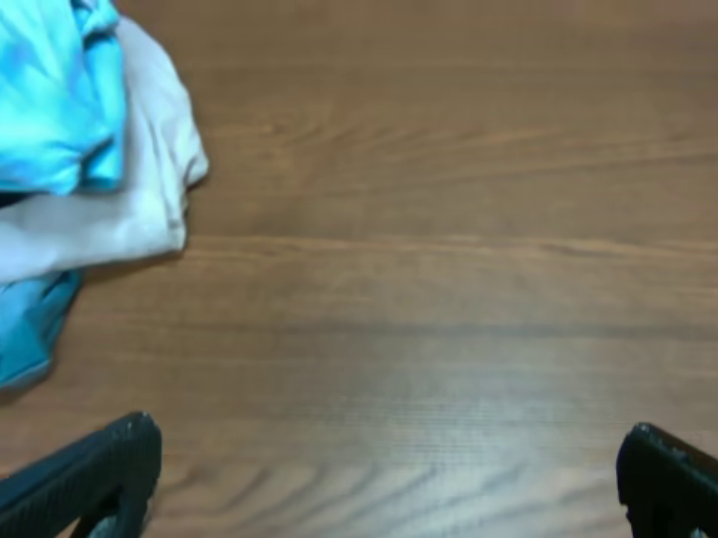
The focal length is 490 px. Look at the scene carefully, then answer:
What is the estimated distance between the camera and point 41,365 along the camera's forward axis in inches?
11.61

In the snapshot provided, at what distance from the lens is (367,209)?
375 mm

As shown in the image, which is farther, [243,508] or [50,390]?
[50,390]

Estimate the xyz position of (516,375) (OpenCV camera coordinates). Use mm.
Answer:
(99, 67, 299)

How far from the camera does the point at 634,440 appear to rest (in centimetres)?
8.7

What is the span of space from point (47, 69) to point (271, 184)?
15.9 centimetres

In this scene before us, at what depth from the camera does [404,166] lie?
1.311ft

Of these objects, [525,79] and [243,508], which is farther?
[525,79]

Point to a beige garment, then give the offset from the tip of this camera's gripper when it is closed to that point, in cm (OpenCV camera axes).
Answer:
(109, 209), offset (-16.5, -7.2, 22.7)

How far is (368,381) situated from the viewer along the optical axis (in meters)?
0.300

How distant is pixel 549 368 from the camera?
30.0 cm

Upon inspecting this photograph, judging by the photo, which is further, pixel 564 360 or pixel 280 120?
pixel 280 120

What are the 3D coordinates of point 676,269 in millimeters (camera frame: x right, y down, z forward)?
(232, 1, 337)

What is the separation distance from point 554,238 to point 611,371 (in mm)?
107

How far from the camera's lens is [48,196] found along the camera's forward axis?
31.0 cm

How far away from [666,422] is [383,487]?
17.4cm

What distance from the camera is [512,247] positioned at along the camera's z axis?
13.88 inches

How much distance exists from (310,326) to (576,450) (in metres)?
0.179
